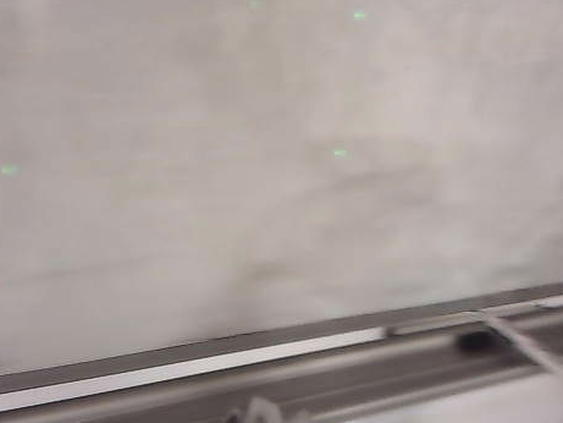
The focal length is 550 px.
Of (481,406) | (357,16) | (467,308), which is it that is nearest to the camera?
(357,16)

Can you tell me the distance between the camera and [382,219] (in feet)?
1.465

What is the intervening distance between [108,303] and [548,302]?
0.452 m

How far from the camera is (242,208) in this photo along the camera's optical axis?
0.395m

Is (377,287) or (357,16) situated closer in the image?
(357,16)

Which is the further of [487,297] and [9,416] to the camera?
[487,297]

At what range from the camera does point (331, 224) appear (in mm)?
431

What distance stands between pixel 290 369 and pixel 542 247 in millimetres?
276

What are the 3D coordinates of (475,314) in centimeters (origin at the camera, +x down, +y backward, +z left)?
(10.4, -55.5, -19.6)

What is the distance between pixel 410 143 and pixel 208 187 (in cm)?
15.6

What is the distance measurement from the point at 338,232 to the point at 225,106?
0.482 ft

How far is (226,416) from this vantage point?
1.465 ft

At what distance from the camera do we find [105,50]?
1.007 feet

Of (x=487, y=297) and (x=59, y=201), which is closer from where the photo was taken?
(x=59, y=201)

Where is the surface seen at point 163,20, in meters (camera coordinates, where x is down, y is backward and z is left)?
(-0.106, -0.308, 0.065)

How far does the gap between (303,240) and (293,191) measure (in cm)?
4.8

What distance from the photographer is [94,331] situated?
41.3cm

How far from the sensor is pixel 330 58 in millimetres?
353

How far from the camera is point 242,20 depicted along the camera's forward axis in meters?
0.322

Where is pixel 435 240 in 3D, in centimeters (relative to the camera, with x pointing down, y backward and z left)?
(2.5, -48.2, -13.5)

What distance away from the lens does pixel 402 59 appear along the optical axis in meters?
0.371

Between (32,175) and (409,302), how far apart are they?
13.53 inches

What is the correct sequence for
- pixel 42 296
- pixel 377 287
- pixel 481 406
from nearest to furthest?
pixel 42 296, pixel 377 287, pixel 481 406
